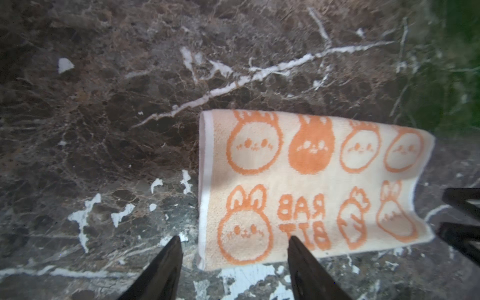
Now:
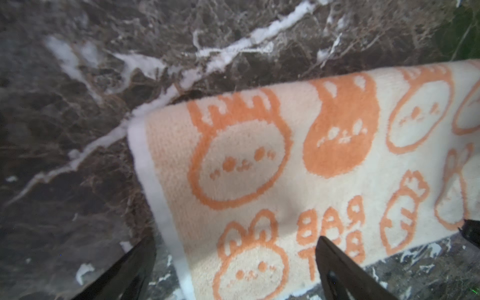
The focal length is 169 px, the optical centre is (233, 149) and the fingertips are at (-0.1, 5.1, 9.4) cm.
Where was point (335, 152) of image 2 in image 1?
[308, 157]
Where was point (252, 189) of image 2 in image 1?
[256, 167]
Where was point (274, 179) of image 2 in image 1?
[270, 164]
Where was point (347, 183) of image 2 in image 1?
[314, 182]
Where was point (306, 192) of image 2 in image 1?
[287, 180]
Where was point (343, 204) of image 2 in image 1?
[310, 197]
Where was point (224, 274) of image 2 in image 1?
[227, 222]
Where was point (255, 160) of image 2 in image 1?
[261, 146]
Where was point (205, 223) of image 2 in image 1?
[227, 177]
